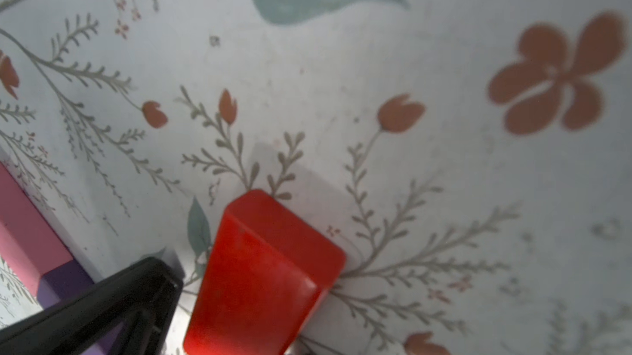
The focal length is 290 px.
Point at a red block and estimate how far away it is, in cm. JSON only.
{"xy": [263, 294], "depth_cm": 7.3}
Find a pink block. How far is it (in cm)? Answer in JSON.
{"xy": [11, 217], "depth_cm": 13.6}
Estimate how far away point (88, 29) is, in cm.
8.5
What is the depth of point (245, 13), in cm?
6.3
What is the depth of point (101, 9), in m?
0.080
